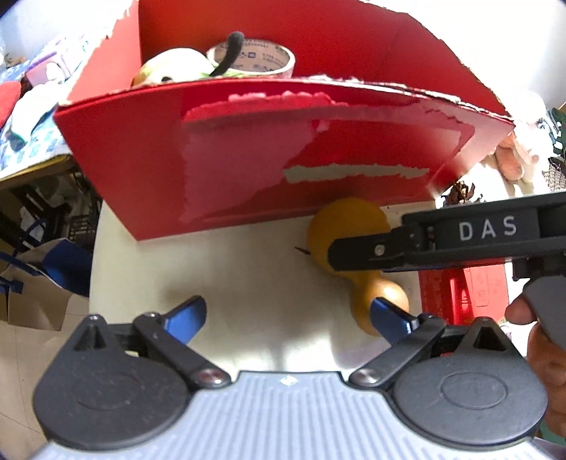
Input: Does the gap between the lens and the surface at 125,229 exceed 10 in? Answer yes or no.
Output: no
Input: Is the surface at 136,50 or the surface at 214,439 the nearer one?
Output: the surface at 214,439
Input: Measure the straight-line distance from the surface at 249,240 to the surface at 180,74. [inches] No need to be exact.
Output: 6 in
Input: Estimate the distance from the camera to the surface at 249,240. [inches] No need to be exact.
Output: 8 in
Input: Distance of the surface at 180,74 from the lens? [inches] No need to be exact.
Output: 6 in
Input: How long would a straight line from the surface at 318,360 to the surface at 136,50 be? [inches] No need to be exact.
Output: 12 in
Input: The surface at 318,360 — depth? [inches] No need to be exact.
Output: 7 in
